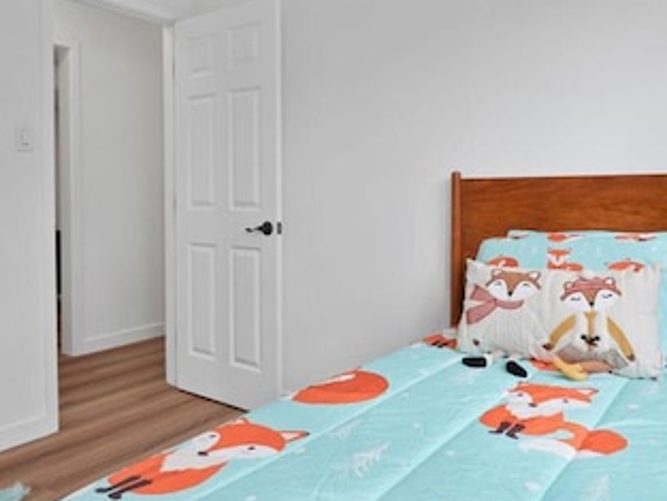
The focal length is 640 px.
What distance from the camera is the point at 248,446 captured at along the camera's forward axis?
1.38 meters

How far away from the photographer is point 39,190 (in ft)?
9.71

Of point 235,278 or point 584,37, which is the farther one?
point 235,278

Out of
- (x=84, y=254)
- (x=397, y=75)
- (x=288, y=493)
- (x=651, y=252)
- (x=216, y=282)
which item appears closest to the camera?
(x=288, y=493)

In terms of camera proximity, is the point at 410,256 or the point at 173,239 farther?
the point at 173,239

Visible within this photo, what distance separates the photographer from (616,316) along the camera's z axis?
1905 mm

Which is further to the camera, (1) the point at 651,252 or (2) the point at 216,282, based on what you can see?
(2) the point at 216,282

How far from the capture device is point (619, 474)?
1.24m

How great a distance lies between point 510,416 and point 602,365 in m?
0.50

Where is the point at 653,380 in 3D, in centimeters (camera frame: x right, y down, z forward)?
(87, 35, 183)

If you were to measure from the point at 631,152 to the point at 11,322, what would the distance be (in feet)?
8.87

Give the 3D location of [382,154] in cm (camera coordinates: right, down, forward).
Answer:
(22, -45, 299)

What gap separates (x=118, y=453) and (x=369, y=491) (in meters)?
2.00

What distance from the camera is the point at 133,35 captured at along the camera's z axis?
4.79 meters

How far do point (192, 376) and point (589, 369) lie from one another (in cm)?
237

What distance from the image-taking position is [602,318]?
192cm

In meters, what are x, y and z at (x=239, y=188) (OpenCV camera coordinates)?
(-0.50, -0.33, 3.37)

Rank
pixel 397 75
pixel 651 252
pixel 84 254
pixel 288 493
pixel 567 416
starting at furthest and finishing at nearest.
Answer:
1. pixel 84 254
2. pixel 397 75
3. pixel 651 252
4. pixel 567 416
5. pixel 288 493

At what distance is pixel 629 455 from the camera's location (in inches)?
52.4

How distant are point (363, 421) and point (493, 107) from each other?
162 cm

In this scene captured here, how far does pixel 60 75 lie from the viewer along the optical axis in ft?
14.7

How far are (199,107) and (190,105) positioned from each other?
2.6 inches

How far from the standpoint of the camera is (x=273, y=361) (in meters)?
3.30
